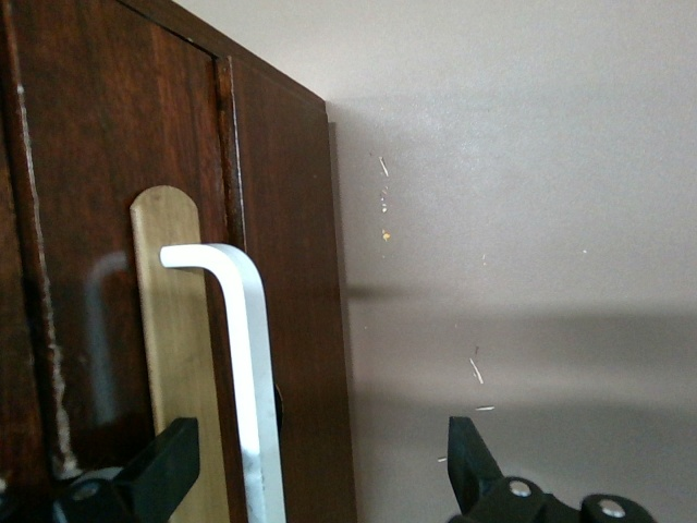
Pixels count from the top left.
The closed drawer near x=110, y=218 lies roughly 106 mm from the fingertips.
With respect to the gripper tips, the lateral displacement of the white handle near x=252, y=360 is 22 mm left.
In the gripper's camera frame, the direction toward the white handle near x=252, y=360 is up.
